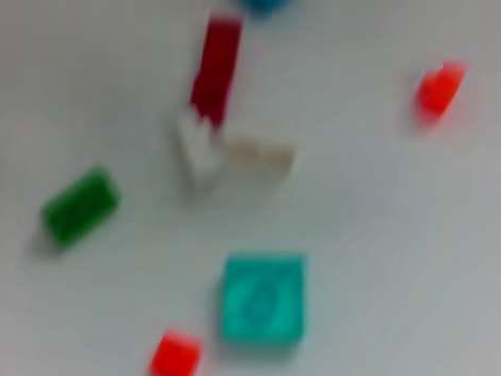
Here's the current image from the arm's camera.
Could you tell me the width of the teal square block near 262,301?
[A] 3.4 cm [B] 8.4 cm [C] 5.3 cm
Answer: A
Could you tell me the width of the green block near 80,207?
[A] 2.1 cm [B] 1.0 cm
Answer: A
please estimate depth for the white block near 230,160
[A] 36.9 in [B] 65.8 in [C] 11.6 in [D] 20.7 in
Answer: C
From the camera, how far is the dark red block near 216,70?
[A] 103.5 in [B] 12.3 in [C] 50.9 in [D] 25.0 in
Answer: B
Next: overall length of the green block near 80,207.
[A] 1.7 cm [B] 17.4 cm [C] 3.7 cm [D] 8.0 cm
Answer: C
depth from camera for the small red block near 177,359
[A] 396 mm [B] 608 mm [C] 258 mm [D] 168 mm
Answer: C
